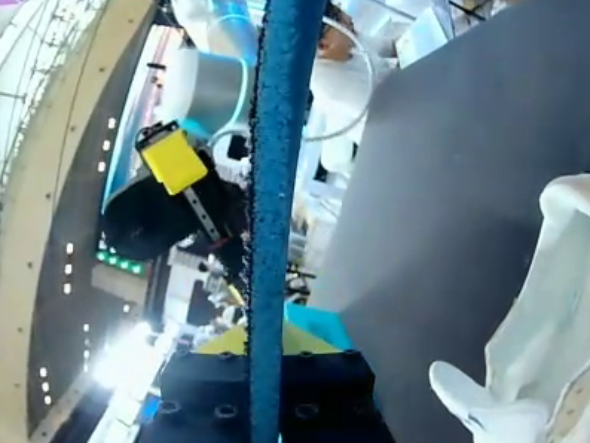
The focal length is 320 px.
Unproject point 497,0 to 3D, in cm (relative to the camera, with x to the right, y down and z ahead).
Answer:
(127.0, -128.1, 124.6)

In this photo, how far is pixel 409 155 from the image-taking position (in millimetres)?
605

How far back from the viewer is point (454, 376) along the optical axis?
14.6cm

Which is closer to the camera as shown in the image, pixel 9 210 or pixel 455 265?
pixel 455 265

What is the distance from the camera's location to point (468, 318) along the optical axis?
1.056 feet

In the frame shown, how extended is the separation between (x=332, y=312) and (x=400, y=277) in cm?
28.2

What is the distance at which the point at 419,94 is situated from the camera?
23.67 inches

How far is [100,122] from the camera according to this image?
5.00m

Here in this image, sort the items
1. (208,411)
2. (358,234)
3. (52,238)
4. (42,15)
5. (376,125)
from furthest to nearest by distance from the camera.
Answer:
(52,238) > (42,15) > (376,125) > (358,234) > (208,411)

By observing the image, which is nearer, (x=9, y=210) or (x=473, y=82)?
(x=473, y=82)

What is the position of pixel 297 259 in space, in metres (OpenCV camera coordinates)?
(0.027, 0.323, 2.665)

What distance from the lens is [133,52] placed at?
16.914 feet

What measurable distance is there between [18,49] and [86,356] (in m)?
6.16

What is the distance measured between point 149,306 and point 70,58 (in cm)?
509.8

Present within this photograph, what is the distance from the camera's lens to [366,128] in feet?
3.10

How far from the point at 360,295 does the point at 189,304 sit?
5979mm

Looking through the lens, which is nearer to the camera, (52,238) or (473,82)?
(473,82)

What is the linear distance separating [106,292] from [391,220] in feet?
20.97

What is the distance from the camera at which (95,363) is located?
4943 millimetres

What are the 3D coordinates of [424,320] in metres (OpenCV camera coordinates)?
(0.188, 0.144, 0.412)

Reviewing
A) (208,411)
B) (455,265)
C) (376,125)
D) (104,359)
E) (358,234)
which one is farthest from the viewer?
(104,359)

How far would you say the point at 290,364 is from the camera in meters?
0.08

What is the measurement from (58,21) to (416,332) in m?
6.51
